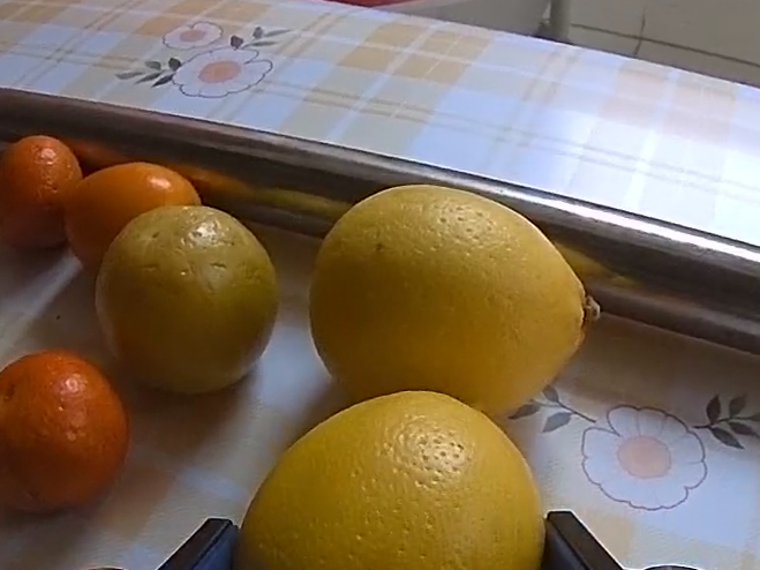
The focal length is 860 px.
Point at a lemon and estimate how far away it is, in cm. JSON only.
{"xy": [448, 300], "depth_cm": 18.0}
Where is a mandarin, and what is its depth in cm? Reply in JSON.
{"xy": [46, 429], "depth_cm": 18.0}
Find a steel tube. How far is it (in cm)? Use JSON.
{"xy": [661, 254], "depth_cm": 21.3}
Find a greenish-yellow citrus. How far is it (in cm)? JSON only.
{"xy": [185, 297], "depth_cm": 19.8}
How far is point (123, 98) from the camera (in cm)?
32.6
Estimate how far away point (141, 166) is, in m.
0.236
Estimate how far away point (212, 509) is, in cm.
19.8
